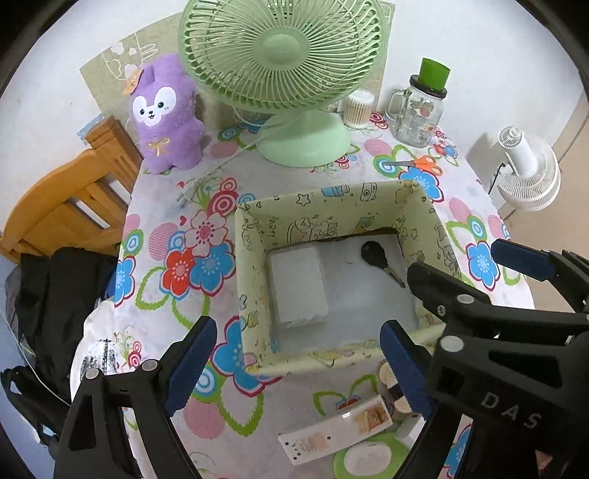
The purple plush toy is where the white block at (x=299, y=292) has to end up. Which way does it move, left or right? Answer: left
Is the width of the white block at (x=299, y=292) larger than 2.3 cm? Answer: yes
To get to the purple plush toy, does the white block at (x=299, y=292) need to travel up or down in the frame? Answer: up
